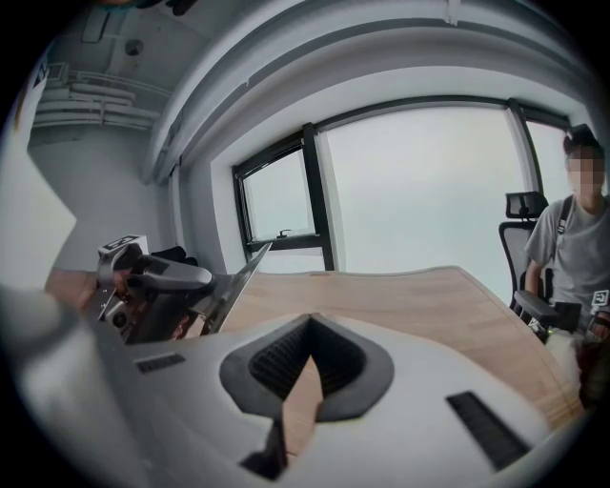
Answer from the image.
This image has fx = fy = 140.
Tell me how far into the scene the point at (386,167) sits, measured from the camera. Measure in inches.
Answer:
33 in.
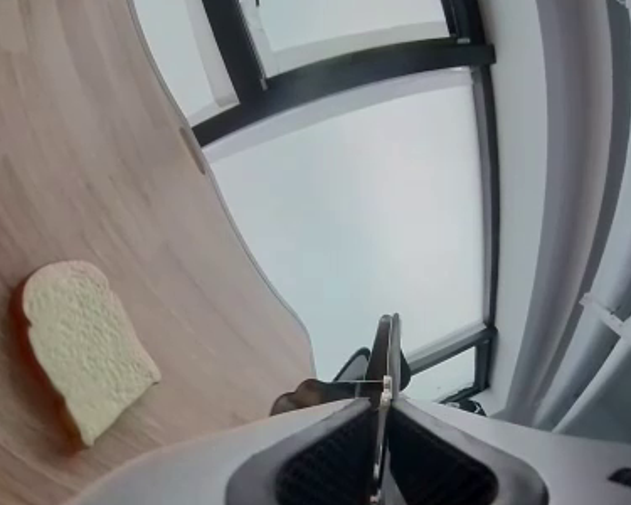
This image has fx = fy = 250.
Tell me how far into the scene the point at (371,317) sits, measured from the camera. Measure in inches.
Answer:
54 in.
